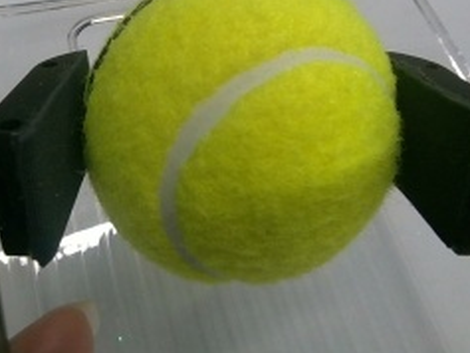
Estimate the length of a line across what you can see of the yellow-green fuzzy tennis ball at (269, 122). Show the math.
Real size ≈ 6.4 cm
Opposite edges: (86, 122), (397, 122)
Apparent size = 397 − 86 = 311 px
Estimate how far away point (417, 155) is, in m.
0.092
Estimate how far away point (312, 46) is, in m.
0.078
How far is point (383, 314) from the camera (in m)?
0.173
